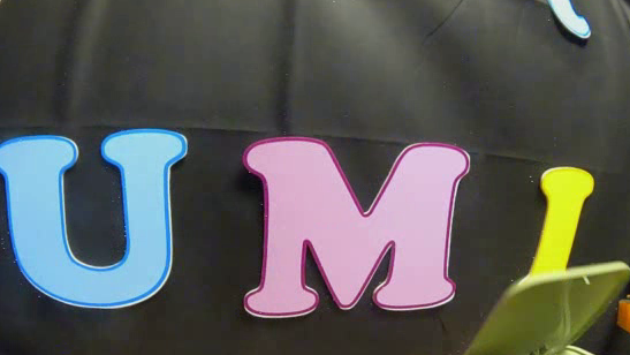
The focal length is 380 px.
- measured depth of point (549, 146): 0.56 m.
- the wall at (346, 76) distance to camera: 0.52 m.
- distance camera to point (568, 114): 0.56 m.
- point (385, 265) observed depth: 0.53 m.
- point (411, 199) range from camera: 0.53 m.
- point (1, 293) z-depth: 0.43 m.
- viewer distance to point (96, 91): 0.46 m.
